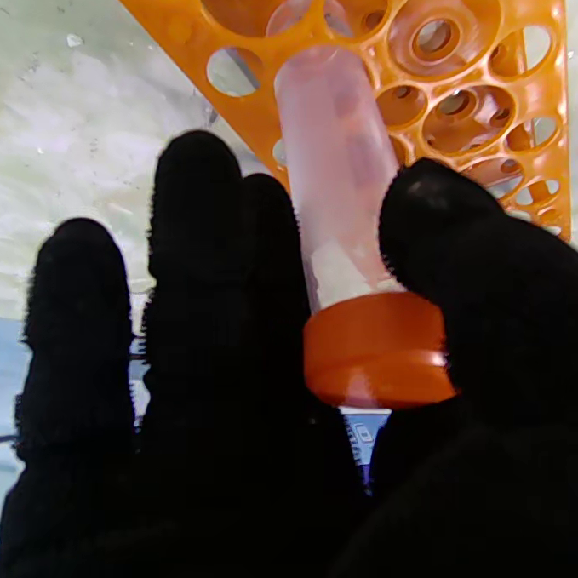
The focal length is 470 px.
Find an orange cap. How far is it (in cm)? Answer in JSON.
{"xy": [376, 360], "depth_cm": 8.4}
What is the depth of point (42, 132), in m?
0.210
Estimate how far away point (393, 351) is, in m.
0.083
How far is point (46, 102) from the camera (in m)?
0.197
